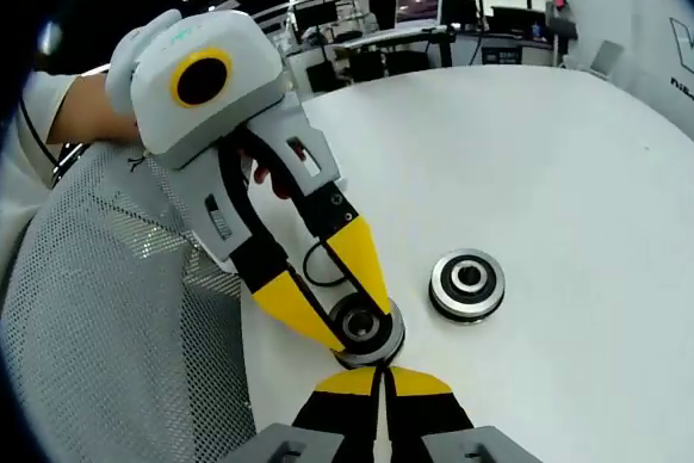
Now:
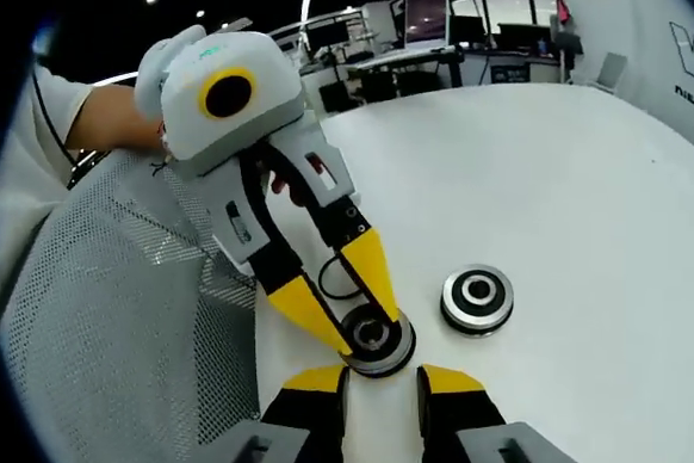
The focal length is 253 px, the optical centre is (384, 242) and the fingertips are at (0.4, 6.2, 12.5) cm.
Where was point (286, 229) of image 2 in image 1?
[269, 220]
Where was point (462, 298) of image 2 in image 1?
[451, 285]
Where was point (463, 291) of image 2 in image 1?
[452, 277]
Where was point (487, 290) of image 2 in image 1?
[477, 276]
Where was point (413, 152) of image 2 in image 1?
[401, 131]
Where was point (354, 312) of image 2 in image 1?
[343, 301]
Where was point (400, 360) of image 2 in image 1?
[391, 352]
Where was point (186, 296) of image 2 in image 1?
[172, 289]
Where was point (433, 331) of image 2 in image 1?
[422, 318]
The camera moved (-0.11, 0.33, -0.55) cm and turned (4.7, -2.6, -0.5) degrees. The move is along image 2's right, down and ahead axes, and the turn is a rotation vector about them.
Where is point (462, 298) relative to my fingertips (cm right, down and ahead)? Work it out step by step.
Same point in image 1: (451, 285)
Lens distortion: too large to triangulate
Depth by eye ≈ 13.2 cm
Right of the camera ≈ 4.3 cm
Down from the camera ≈ 3.1 cm
From the fingertips = (right, down, depth) - fingertips = (4.3, 3.1, 13.2) - (0.4, 6.2, 12.5) = (3.9, -3.1, 0.7) cm
Is that point where the fingertips would close? no
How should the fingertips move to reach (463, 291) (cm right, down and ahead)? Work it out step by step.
Same point in image 1: (452, 277)
Lens distortion: too large to triangulate
Depth by eye ≈ 13.2 cm
Right of the camera ≈ 4.3 cm
Down from the camera ≈ 2.7 cm
From the fingertips = (right, down, depth) - fingertips = (4.3, 2.7, 13.2) - (0.4, 6.2, 12.5) = (3.9, -3.5, 0.7) cm
Is that point where the fingertips would close? no
